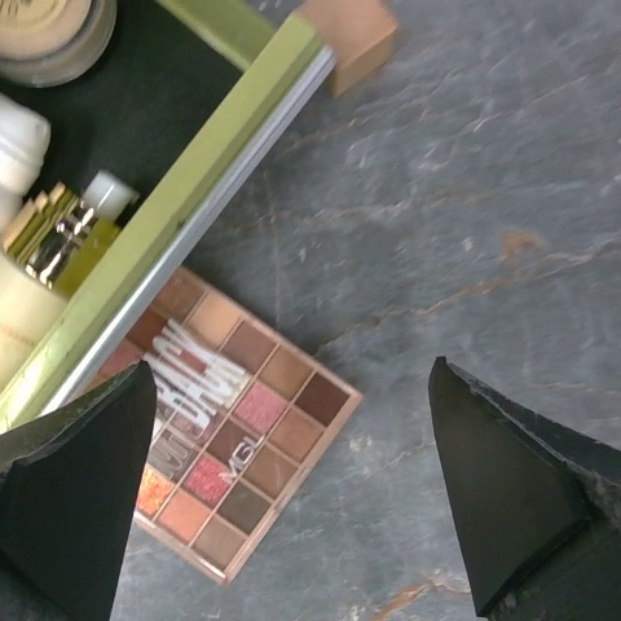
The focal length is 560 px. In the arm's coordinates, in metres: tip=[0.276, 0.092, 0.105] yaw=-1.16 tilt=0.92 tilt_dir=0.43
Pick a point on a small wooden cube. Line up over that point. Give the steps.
Small wooden cube: at (359, 39)
Where the gripper would land: (298, 358)
Gap right in the picture: about 0.024 m
Gap up in the picture: about 0.126 m
Picture right, in the arm's axes = (cos(yaw), sin(yaw)) = (cos(-1.16), sin(-1.16)) = (0.399, -0.917)
Picture up, in the arm's axes = (-sin(yaw), cos(yaw)) = (0.917, 0.399)
Move = gap right * picture right + gap up * picture up = 0.024 * (0.399, -0.917) + 0.126 * (0.917, 0.399) = (0.125, 0.028) m
New position = tip + move = (0.276, 0.092) + (0.125, 0.028) = (0.401, 0.120) m
Length of the move = sqrt(0.125^2 + 0.028^2) = 0.128 m
Lined up before the move (within 0.02 m)? 0.128 >= 0.02, so no
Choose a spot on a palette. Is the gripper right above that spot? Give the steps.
Palette: at (256, 408)
Where the gripper would land: (298, 358)
Gap right in the picture: about -0.017 m
Gap up in the picture: about -0.021 m
Picture right, in the arm's axes = (cos(yaw), sin(yaw)) = (cos(-1.16), sin(-1.16)) = (0.399, -0.917)
Picture up, in the arm's axes = (-sin(yaw), cos(yaw)) = (0.917, 0.399)
Move = gap right * picture right + gap up * picture up = -0.017 * (0.399, -0.917) + (-0.021) * (0.917, 0.399) = (-0.026, 0.007) m
New position = tip + move = (0.276, 0.092) + (-0.026, 0.007) = (0.250, 0.099) m
Length of the move = sqrt((-0.026)^2 + 0.007^2) = 0.027 m
Lined up (within 0.02 m)? 0.027 >= 0.02, so no
